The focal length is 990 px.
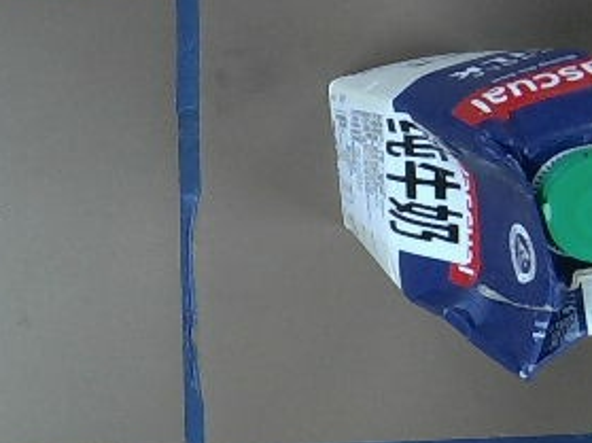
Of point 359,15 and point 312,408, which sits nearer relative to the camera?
point 359,15

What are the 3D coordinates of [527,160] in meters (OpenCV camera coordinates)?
(0.065, -0.017, 0.290)

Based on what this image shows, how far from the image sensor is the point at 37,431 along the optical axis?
1.576 ft

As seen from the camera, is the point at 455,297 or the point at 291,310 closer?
the point at 455,297

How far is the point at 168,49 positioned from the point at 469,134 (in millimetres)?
193

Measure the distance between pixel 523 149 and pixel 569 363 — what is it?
0.825 ft

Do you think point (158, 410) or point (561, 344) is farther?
point (158, 410)

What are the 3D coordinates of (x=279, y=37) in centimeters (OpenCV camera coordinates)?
(-0.8, -8.4, 45.3)

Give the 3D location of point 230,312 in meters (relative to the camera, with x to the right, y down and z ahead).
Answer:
(-0.032, 0.045, 0.480)

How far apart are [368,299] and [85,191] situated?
147mm

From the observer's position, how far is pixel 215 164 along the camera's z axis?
0.462m

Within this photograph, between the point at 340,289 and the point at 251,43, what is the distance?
126 mm

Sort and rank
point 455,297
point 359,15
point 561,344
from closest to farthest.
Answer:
point 561,344 → point 455,297 → point 359,15

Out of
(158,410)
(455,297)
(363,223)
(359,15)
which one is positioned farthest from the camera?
(158,410)

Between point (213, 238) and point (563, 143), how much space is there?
0.214m

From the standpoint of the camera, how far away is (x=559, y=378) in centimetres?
51.3

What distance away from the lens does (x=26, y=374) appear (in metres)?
0.472

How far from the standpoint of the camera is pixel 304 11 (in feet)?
1.481

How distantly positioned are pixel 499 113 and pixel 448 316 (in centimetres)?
6.9

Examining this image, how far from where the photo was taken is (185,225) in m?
0.467

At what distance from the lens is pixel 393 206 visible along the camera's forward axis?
36.8 cm

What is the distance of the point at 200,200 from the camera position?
465mm

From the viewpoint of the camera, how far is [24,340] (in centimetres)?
46.8
